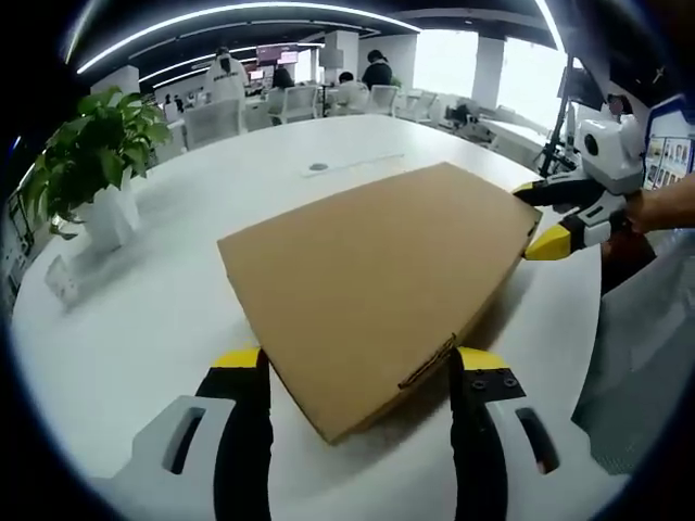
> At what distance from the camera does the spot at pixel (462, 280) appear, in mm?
134 mm from the camera.
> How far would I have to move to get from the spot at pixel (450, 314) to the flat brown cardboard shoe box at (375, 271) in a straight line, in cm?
About 5.0 cm.
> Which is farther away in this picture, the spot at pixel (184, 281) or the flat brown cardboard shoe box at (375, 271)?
The spot at pixel (184, 281) is further.
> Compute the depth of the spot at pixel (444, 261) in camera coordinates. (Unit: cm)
That's 14.6 cm.
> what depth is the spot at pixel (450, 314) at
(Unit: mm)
Roughly 116 mm from the viewpoint.
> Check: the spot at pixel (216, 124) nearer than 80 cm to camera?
no
